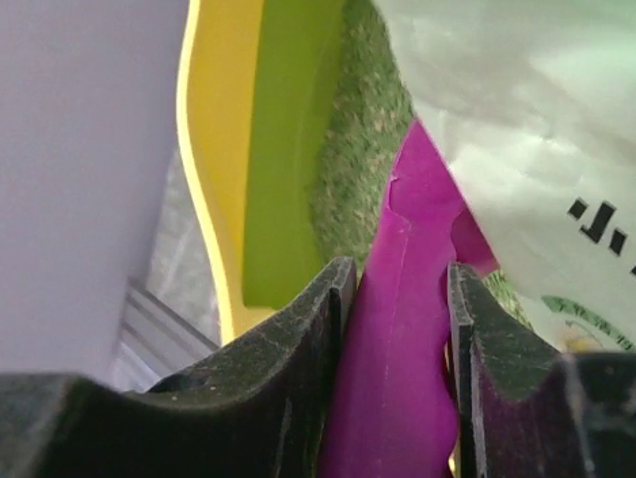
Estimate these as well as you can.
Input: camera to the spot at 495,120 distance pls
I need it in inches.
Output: ~4.7 in.
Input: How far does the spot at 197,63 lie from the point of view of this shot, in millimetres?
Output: ~357 mm.
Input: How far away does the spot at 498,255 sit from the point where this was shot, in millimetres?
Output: ~154 mm.
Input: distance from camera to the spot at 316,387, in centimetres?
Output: ~9.6 cm.
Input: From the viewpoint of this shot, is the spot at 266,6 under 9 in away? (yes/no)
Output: No.
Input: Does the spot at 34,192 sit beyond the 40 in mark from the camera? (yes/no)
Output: No.
